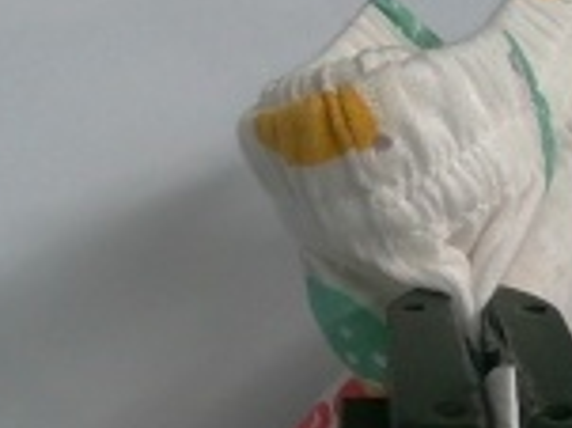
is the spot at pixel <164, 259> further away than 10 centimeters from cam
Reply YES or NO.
YES
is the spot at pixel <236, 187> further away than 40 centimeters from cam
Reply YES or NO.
NO
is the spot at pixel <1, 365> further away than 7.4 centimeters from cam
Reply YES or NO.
YES
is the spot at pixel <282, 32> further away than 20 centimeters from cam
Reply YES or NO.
YES
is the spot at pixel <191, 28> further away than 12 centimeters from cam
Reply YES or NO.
YES
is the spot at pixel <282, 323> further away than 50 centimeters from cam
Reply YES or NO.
NO
